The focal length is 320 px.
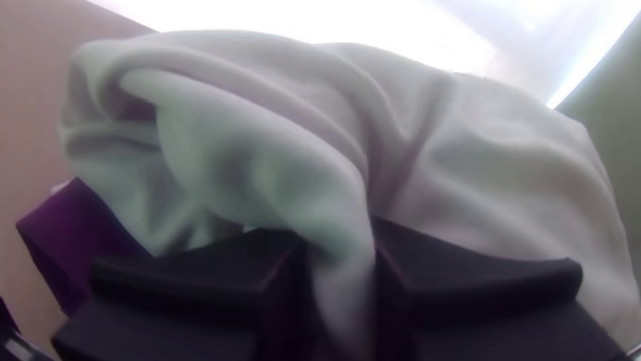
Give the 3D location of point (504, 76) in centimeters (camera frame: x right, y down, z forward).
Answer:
(32.4, -17.4, 46.9)

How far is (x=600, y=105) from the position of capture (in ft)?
1.343

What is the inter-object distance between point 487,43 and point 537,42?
94 mm

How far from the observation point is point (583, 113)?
1.444ft

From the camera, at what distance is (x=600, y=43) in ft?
1.171

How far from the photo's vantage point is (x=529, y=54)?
422 mm

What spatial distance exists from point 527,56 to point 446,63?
15.1cm

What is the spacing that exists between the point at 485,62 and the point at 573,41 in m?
0.179

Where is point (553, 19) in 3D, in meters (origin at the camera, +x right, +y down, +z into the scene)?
(0.379, -0.247, 0.363)

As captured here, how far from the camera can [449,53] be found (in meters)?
0.468

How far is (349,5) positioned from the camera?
449 millimetres

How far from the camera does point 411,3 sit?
0.422 meters

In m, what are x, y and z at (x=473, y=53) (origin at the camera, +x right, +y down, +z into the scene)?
(0.255, -0.206, 0.454)

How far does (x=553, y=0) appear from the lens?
338 millimetres

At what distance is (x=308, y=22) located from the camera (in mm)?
486
